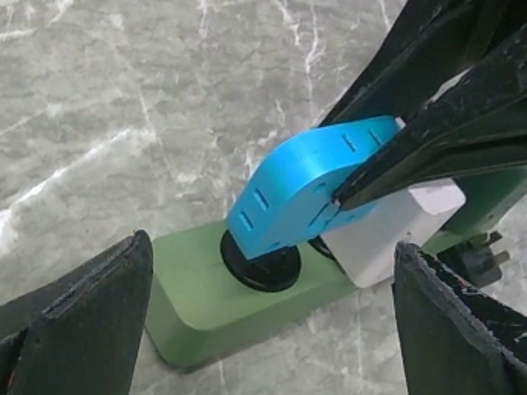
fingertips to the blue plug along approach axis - 0.034 m
